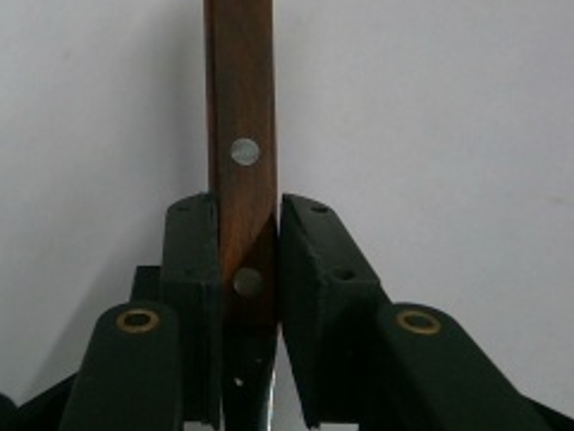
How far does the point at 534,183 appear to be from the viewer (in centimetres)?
15.1

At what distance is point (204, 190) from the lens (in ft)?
0.43

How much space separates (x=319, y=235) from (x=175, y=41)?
0.09 m

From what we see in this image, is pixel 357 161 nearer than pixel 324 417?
No

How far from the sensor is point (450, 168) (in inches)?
5.81

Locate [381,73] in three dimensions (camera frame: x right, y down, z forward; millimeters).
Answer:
(26, -41, 155)

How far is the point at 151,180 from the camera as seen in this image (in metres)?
0.13

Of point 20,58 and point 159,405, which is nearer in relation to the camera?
point 159,405

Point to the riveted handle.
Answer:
[237, 63]

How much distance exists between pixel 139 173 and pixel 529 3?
0.442ft

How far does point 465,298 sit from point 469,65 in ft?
0.23

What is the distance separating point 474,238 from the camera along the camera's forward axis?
5.57 inches

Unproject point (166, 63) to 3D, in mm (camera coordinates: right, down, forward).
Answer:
(-34, -43, 141)

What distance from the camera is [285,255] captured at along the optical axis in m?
0.09

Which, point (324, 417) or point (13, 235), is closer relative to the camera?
point (324, 417)

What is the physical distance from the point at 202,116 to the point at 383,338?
88 millimetres

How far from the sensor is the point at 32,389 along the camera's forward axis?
0.11m

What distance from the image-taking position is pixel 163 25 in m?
0.15
